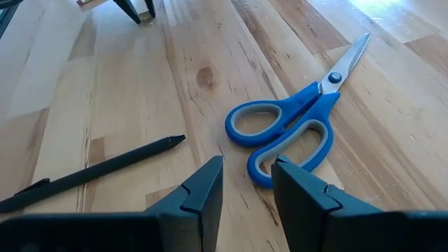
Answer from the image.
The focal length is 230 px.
Suppose a check flags an error unless the blue scissors located at [316, 98] sits right of the gripper from the camera's view. Would the check pass? yes
If the screen darkens row by row starting at the bottom, which of the blue scissors located at [316, 98] or the black pen located at [44, 188] goes dark first? the black pen
If the blue scissors located at [316, 98] were slid straight up to the top edge of the photo, would it still be in the left half? no
Left or right: which direction should I push the black pen located at [44, 188] to close its gap with the photo's centre line? right
